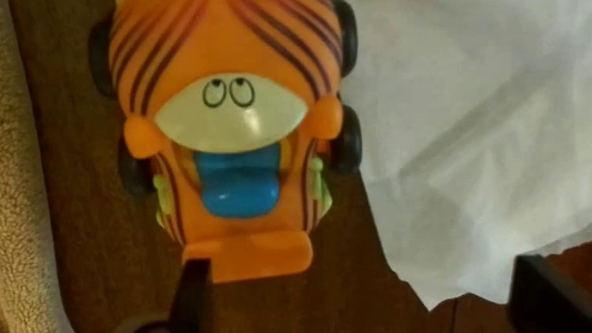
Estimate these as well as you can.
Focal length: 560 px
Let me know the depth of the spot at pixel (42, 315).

24 centimeters

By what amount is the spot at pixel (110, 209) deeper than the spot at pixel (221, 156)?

9 centimeters

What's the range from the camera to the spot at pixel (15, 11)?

21 centimeters

